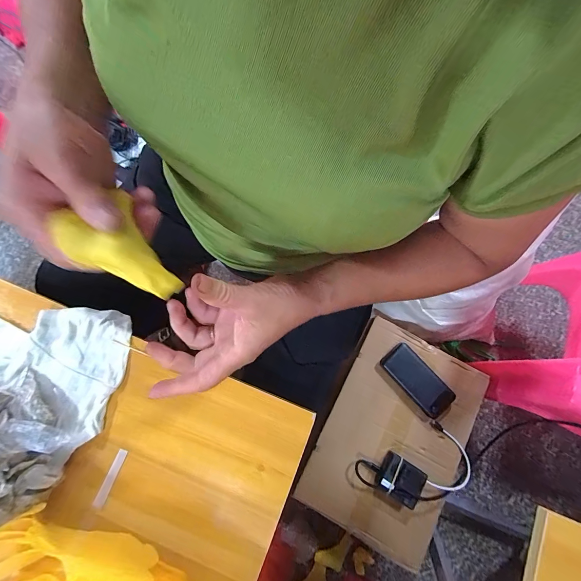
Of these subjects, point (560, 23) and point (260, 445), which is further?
point (260, 445)

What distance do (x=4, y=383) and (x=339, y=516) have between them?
1.954 feet

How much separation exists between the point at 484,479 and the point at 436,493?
319 mm

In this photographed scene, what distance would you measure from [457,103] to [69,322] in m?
0.417

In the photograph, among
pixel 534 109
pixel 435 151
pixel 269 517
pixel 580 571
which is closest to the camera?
pixel 534 109

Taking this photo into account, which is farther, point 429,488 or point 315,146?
point 429,488

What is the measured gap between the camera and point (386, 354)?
0.668 metres

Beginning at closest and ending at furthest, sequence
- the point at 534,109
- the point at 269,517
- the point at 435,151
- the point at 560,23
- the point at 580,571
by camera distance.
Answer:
the point at 560,23 < the point at 534,109 < the point at 435,151 < the point at 269,517 < the point at 580,571

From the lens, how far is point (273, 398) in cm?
34.7

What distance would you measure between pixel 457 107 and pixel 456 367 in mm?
645

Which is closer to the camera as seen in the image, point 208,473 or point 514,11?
point 514,11

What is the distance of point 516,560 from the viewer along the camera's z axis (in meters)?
0.769

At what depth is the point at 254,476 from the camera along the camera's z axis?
1.082 feet

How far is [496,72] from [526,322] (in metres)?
0.985

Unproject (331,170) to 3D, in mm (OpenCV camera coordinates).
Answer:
(25, -74, 185)

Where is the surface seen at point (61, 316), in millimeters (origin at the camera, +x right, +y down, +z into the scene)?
(-267, 31, 350)

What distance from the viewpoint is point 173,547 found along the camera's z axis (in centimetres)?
31.9

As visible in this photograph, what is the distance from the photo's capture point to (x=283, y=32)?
0.492 feet

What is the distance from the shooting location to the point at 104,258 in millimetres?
178

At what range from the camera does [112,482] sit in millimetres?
324

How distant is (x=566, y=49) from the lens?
12.2 centimetres

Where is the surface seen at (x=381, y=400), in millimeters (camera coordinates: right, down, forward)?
(199, 241, 661)

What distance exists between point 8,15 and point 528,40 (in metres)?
1.084
